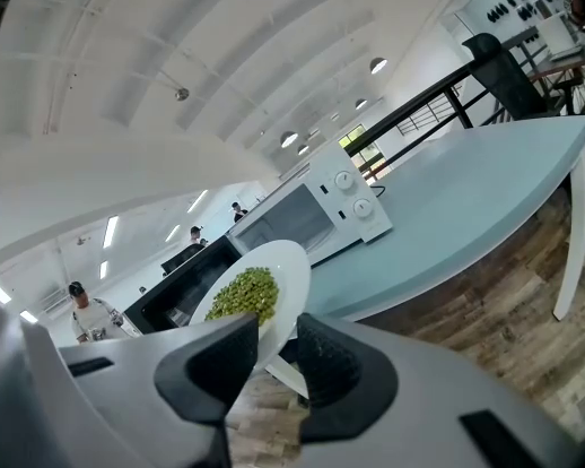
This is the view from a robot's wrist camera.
I need to know: is the plate at pixel (x=289, y=270) over 35 cm from the camera? (yes/no)
No
What's the range from the camera to pixel (x=338, y=150) in centimetres?
Maybe 35 cm.
Depth of pixel (x=234, y=74) from the viewer in centimetres?
I'd say 249 cm.
What is the direct line distance between pixel (x=234, y=74) and the plate at pixel (x=289, y=270) in centimetres?
roughly 414 cm
Which of pixel (x=239, y=92) and pixel (x=233, y=115) is at the front, depth-wise?
It's pixel (x=239, y=92).
how far away is pixel (x=143, y=147) from the camera in this shot
(Unit: centimetres)
Pixel (x=143, y=147) sits about 209 cm away.
Need depth of pixel (x=359, y=297) from the camera. (Unit: centimetres)
Pixel (x=359, y=297) sits about 30 cm away.
